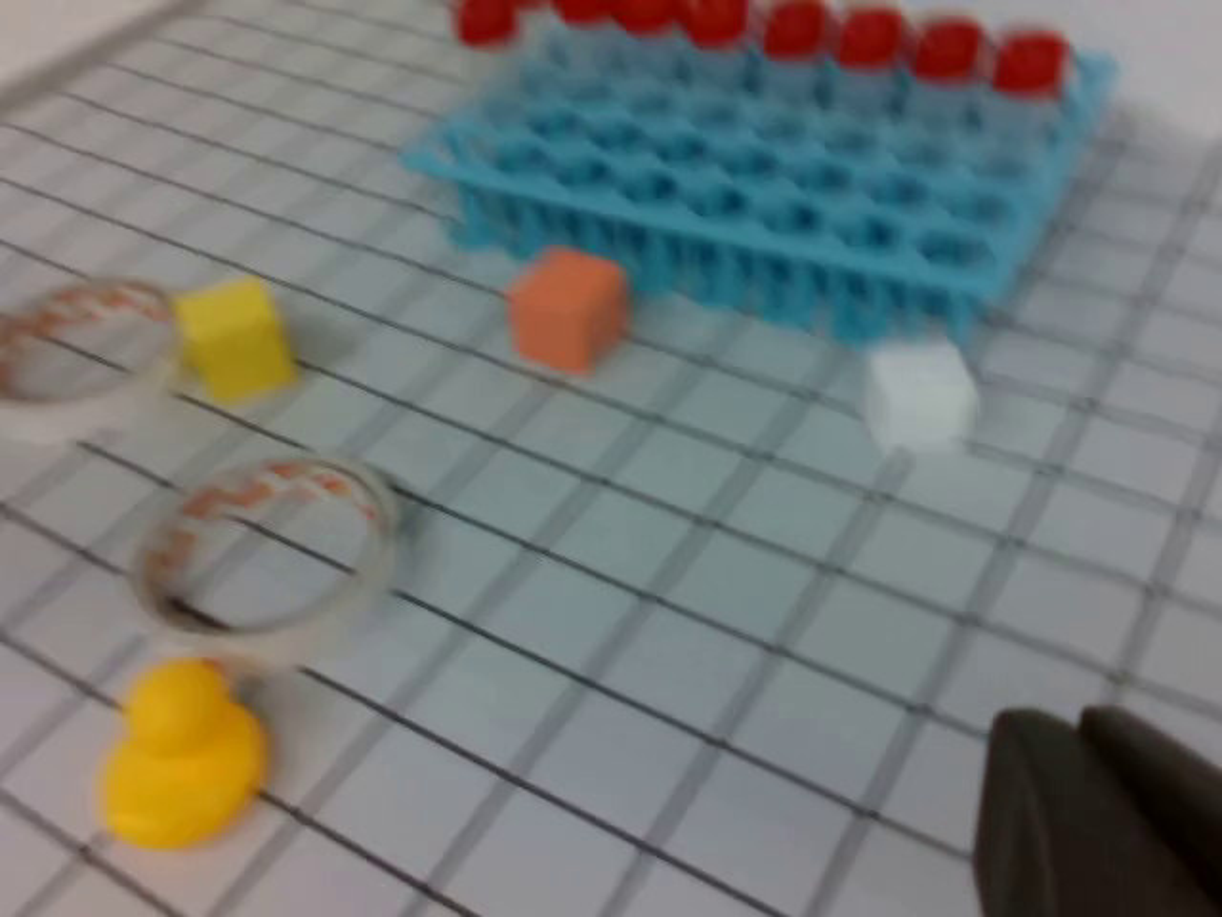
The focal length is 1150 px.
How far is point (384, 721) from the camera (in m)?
0.37
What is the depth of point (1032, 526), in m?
0.41
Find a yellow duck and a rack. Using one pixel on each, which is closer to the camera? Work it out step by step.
Yellow duck: at (184, 755), depth ≈ 33.4 cm
Rack: at (764, 190), depth ≈ 47.4 cm
Compare the depths: 33.4 < 47.4
Closer: yellow duck
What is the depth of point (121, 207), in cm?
60.1
